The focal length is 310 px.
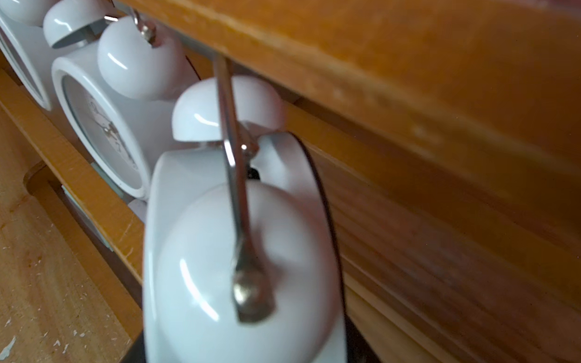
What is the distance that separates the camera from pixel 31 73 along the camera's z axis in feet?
0.601

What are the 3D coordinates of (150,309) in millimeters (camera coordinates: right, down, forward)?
(-30, 25, 66)

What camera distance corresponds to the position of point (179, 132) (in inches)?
3.70

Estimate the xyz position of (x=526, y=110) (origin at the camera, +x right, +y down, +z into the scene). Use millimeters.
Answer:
(24, -7, 36)

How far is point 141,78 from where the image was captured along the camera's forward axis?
0.117m

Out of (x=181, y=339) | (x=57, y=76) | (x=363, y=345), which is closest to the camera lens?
(x=181, y=339)

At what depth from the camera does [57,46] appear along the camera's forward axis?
13.6 cm

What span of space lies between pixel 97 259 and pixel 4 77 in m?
0.187

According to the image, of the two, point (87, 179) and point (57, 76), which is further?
point (87, 179)

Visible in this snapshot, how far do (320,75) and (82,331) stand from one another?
355 mm

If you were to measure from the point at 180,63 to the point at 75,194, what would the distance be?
123 millimetres

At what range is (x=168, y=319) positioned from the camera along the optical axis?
62 mm

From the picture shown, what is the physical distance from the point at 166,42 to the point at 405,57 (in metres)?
0.110

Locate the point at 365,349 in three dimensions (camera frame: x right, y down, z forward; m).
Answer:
(0.017, 0.036, 0.081)

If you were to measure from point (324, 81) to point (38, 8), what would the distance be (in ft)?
0.687

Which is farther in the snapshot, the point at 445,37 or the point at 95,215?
the point at 95,215

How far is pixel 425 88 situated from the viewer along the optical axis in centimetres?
3.8

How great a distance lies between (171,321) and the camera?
0.204ft

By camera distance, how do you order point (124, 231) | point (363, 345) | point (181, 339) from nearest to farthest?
point (181, 339), point (363, 345), point (124, 231)

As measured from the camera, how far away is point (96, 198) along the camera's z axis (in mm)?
185

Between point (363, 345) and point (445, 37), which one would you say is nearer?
point (445, 37)

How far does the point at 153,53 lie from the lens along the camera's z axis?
0.116m

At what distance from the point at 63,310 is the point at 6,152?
273 mm
